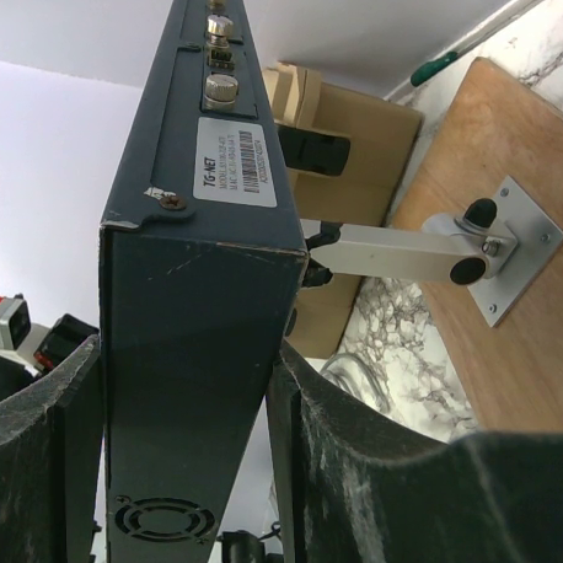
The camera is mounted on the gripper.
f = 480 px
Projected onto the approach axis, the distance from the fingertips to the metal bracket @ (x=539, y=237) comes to 19.1 cm.
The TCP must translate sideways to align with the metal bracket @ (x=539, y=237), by 26.8 cm to the right.
